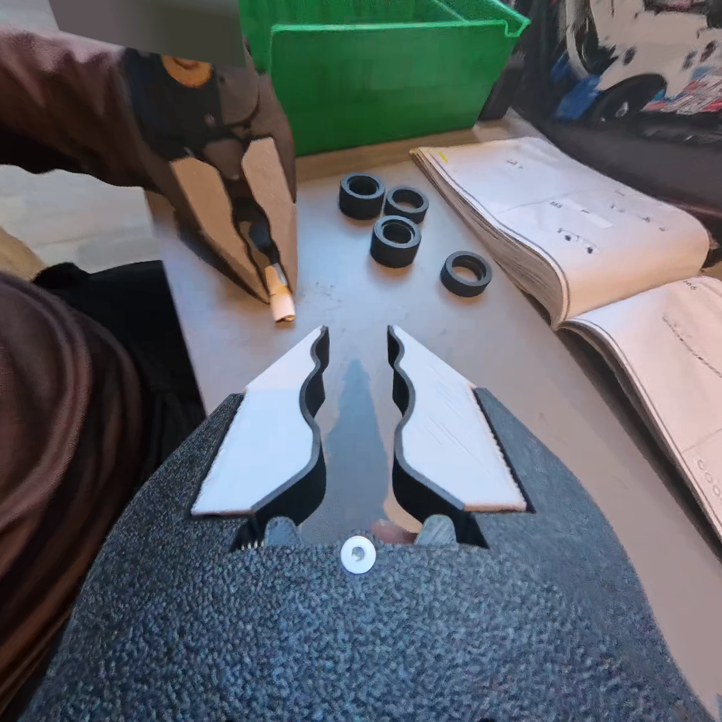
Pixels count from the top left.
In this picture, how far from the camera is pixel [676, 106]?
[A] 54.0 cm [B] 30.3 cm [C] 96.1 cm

B

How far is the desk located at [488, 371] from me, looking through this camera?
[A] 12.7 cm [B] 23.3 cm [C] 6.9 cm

B

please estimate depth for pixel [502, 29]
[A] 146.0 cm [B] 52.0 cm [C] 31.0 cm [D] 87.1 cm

C

